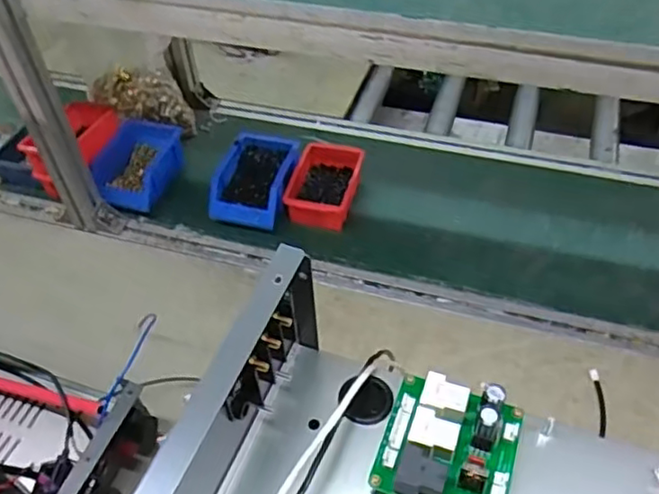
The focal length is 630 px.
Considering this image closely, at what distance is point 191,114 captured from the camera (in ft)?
3.743

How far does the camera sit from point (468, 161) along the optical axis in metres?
1.061

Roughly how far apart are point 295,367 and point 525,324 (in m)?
0.426

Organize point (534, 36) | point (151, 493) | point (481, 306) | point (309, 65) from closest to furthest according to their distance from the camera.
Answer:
point (151, 493), point (534, 36), point (481, 306), point (309, 65)

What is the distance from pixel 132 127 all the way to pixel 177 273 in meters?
0.303

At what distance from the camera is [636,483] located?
0.458 meters

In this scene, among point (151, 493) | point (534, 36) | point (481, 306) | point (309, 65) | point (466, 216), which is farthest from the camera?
point (309, 65)

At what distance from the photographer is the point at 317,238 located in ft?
3.114

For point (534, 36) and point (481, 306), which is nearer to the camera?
point (534, 36)

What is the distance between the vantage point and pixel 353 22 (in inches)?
24.79

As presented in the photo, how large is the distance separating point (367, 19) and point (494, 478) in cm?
43.8

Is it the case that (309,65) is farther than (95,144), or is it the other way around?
(309,65)

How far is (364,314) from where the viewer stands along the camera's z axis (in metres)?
0.851

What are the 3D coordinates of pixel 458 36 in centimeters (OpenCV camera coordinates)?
(12.4, -20.3, 60.6)

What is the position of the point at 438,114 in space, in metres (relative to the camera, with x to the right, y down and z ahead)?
(0.204, -0.248, 1.176)

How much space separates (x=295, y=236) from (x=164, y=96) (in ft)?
1.189

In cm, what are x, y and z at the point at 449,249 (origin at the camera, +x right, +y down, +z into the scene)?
(17.8, 0.3, 93.2)

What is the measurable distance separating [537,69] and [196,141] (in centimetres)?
66.0

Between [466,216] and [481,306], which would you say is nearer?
[481,306]

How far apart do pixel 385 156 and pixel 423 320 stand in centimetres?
33.0

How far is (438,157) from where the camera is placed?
3.497 feet

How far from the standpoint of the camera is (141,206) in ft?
3.257

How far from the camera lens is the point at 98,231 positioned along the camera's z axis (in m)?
0.991
